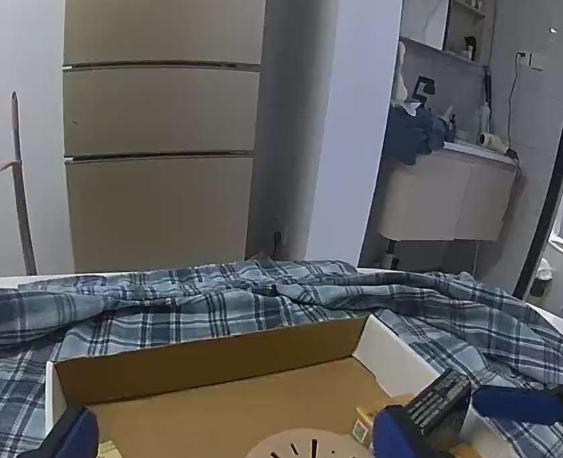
- Give the depth of the fridge at <163, 60> relative to the camera. Give it in centimeters. Leave out the unit.
= 97.2
- Compute the norm of the vector from the fridge at <163, 60> to the point at <211, 374>. Give it in centimeters. Leave out the unit.
= 92.4
- Report the depth value at the point at <503, 401>. Give it in centimeters. Leave out the unit.
= 18.8
- Please report the distance between the lens and the point at <314, 209>. Give it in centimeters. Leave out the unit.
= 139.5
- Which of the black packet at <441, 402> and the shallow cardboard box at <209, 369> is at the front, depth-wise?
= black packet
- I need to know: is the point at <211, 374> nearer the camera than the point at <208, 90> is? (Y/N)
= Y
